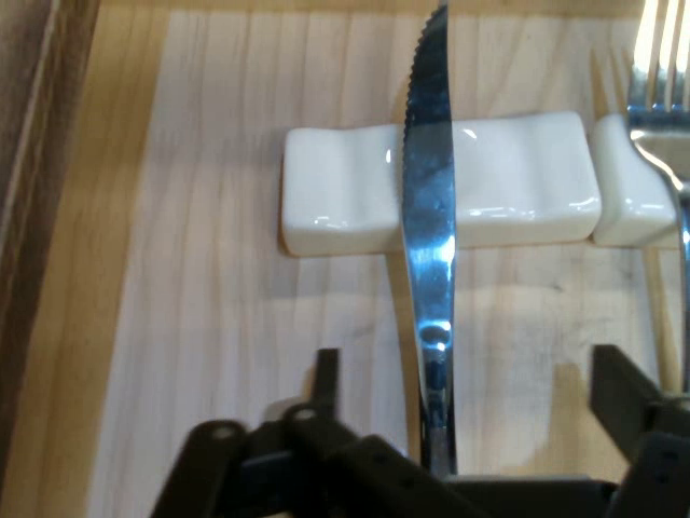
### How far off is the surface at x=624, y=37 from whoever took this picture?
25.2 centimetres.

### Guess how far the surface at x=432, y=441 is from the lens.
20.4 centimetres.

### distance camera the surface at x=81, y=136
25.3 centimetres.

